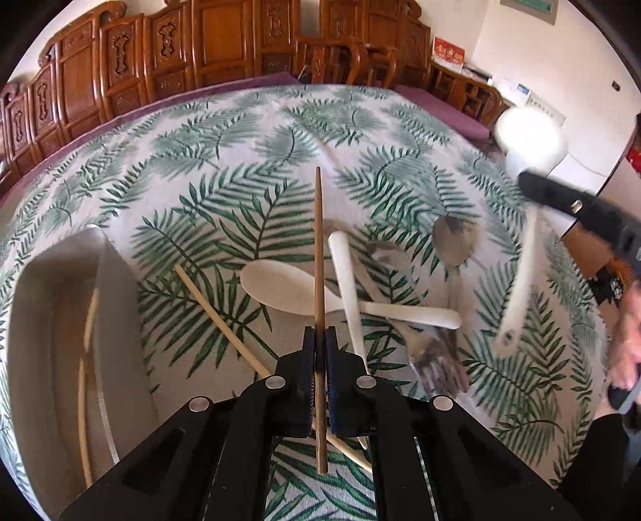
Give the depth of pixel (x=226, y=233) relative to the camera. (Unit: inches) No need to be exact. about 7 in
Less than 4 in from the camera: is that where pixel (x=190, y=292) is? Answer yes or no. no
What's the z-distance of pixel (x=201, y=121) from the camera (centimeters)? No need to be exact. about 31 cm
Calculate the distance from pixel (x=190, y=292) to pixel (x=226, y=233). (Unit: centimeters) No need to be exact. about 6 cm
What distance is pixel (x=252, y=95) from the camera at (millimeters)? about 379 mm
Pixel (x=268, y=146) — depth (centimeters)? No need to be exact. about 27 cm
